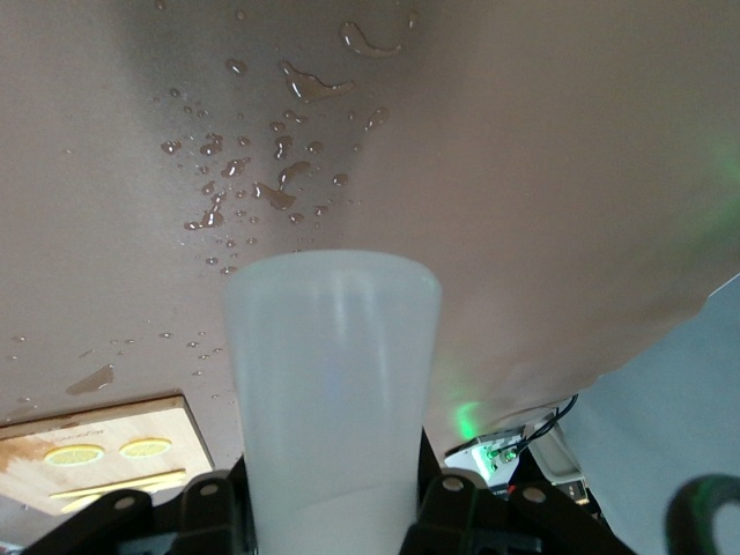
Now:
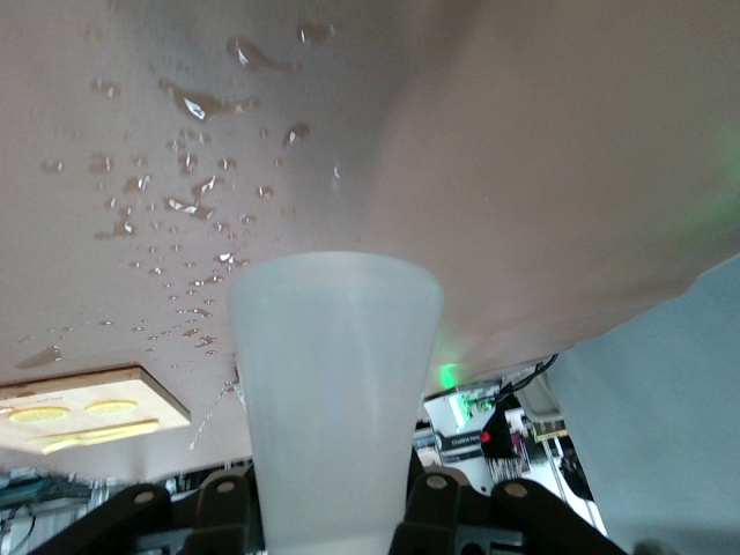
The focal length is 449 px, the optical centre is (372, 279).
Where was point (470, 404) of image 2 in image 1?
[493, 454]
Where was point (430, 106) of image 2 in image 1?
[486, 94]
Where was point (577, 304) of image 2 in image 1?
[598, 326]
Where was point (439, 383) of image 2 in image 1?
[459, 432]
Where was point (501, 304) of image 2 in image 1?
[528, 324]
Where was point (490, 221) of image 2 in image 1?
[526, 220]
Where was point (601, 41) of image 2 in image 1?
[624, 33]
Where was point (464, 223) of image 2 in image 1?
[503, 222]
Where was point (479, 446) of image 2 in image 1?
hidden
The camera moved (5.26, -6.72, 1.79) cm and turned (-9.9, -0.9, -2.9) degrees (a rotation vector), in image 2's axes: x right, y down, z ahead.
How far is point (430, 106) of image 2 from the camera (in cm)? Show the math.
Same point in image 1: (486, 94)
Lens distortion: small
With the camera's turn undone = (486, 94) rotated by (9.9, 0.9, 2.9) degrees = (517, 1)
Shift in y = 1 - 106 = -105 px
Pixels from centre = 1 - 279 = -278 px
Depth = (focal length * move down - pixels from centre * move ahead) / shift = (449 * (-6.72) - (-278) * 1.79) / (-105) = (-3017.28 - (-497.62)) / (-105) = -2519.66 / (-105) = 24.0 cm
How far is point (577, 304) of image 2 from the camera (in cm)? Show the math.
Same point in image 1: (598, 326)
Lens distortion: small
With the camera's turn undone = (598, 326) rotated by (9.9, 0.9, 2.9) degrees = (605, 260)
Shift in y = 260 - 304 = -44 px
Pixels from centre = 260 - 279 = -19 px
Depth = (focal length * move down - pixels from centre * move ahead) / shift = (449 * (-6.72) - (-19) * 1.79) / (-44) = (-3017.28 - (-34.01)) / (-44) = -2983.27 / (-44) = 67.8 cm
